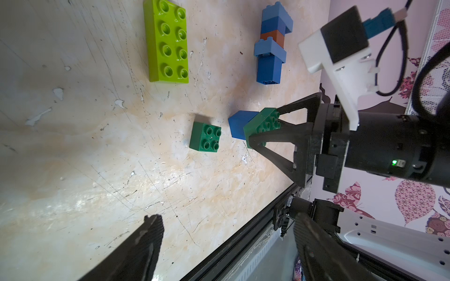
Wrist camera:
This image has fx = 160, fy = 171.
> what move, relative to the hand itself, reaches the lime brick @ [164, 16]
Report lengths in millimetres. Digits only. Positive means left and down and forward.
53, -112, 100
> what move, relative to the hand itself, reaches the small dark green brick @ [205, 136]
Report lengths in millimetres. Digits only. Positive means left and down and forward.
25, -3, 104
